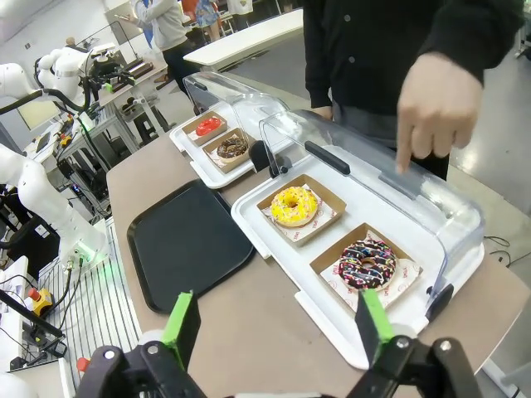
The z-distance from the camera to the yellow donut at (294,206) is 0.604 metres.
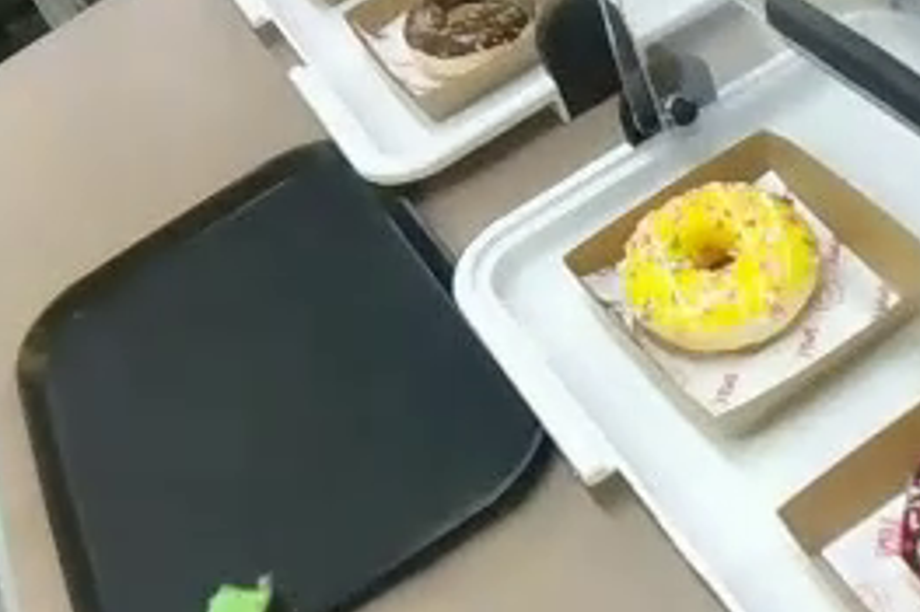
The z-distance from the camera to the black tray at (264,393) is 0.671 metres.
